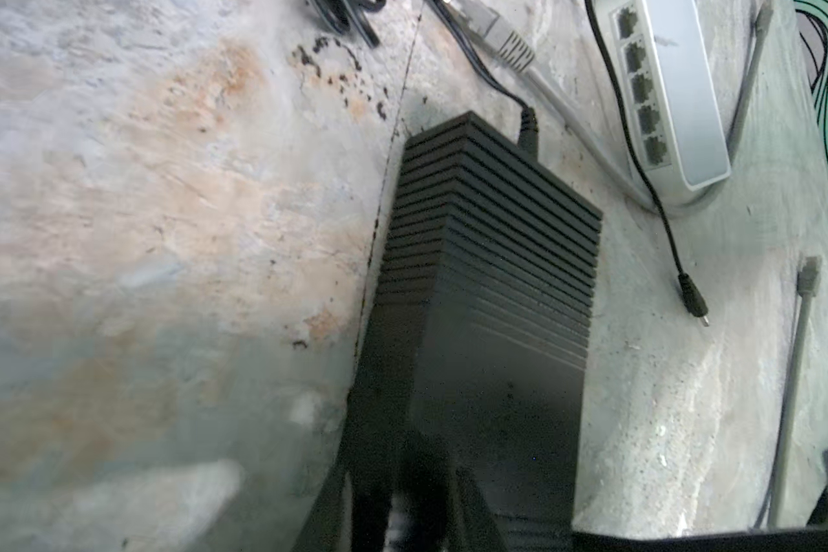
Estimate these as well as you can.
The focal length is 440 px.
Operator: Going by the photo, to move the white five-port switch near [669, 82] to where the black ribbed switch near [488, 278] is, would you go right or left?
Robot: Left.
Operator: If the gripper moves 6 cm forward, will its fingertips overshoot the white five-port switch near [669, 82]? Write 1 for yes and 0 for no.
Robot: 0
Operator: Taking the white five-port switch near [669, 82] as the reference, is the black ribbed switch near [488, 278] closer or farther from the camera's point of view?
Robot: Closer.
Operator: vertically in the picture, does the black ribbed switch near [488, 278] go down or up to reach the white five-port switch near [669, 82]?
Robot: Up.
